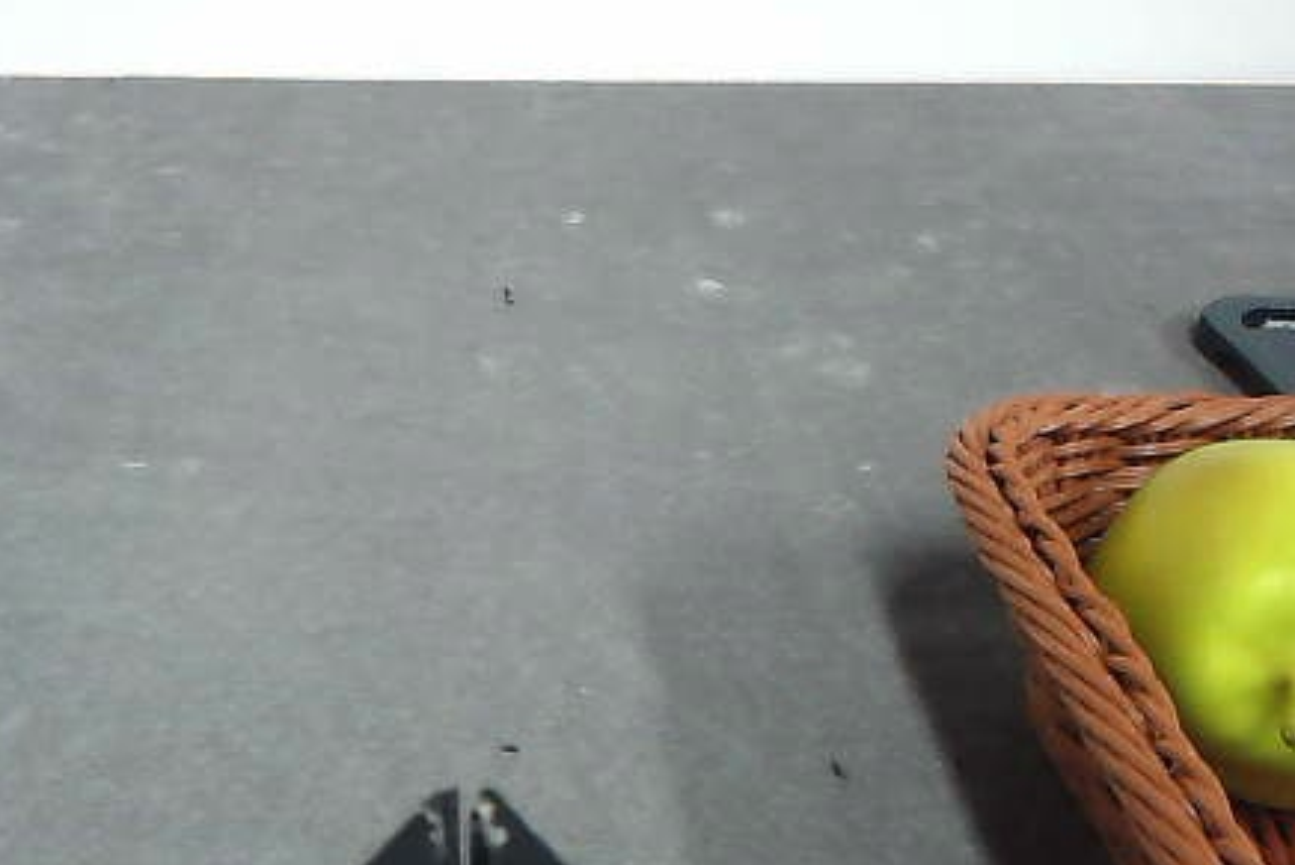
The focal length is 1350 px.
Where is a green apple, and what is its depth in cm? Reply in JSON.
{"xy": [1245, 563], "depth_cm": 23.8}
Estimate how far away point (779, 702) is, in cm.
31.9
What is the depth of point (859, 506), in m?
0.390
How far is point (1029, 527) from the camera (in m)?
0.267
